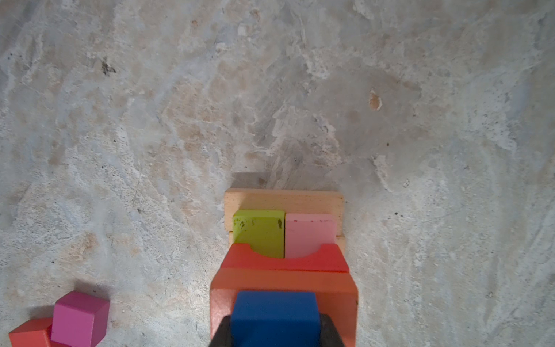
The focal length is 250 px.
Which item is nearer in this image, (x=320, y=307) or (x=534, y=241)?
(x=320, y=307)

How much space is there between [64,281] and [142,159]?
11.0 centimetres

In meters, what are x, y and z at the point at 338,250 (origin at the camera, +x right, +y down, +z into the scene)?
(0.033, 0.039, 0.130)

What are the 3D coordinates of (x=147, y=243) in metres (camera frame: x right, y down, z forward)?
(-0.094, 0.048, 0.176)

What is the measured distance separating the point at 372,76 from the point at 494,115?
8.0 centimetres

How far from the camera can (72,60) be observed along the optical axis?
0.168m

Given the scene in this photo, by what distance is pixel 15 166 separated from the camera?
0.577 feet

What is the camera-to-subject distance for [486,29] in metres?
0.153

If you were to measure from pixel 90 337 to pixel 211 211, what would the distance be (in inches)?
4.75

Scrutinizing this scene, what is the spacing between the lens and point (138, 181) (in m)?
0.172

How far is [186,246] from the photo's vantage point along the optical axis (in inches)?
6.87

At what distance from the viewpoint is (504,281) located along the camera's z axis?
0.165 meters

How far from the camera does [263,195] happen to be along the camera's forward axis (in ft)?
0.510

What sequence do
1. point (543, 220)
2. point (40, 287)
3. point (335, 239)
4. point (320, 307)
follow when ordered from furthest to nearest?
point (40, 287)
point (543, 220)
point (335, 239)
point (320, 307)

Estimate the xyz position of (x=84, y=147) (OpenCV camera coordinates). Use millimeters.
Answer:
(-134, -17, 172)

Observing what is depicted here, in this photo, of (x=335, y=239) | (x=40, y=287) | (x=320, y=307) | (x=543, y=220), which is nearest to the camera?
(x=320, y=307)

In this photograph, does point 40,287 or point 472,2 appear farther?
point 40,287

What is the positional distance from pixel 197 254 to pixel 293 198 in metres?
0.081

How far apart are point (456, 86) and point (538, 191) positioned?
84 millimetres

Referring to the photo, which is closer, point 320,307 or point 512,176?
point 320,307

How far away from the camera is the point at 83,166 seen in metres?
0.173

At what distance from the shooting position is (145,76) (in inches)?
6.53

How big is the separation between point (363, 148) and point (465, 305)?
127mm
